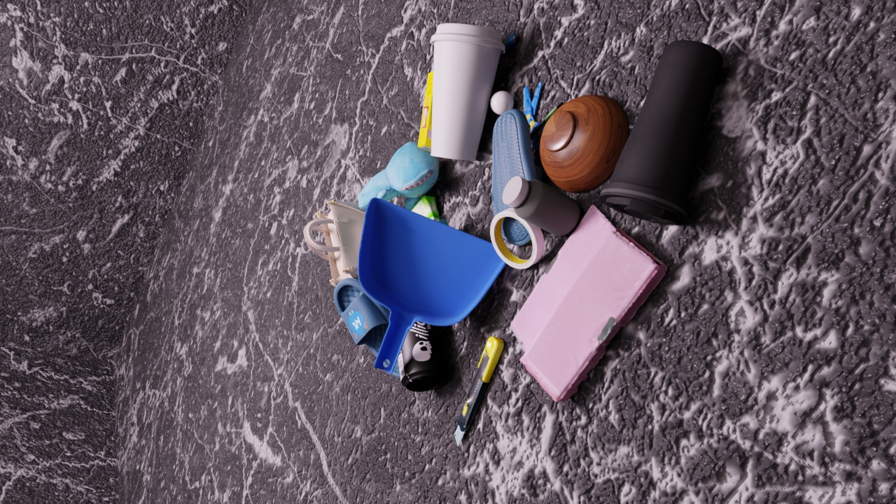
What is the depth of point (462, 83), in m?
1.067
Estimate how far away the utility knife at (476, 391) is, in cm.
101.4
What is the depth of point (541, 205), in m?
0.888
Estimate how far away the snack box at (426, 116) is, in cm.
121.8
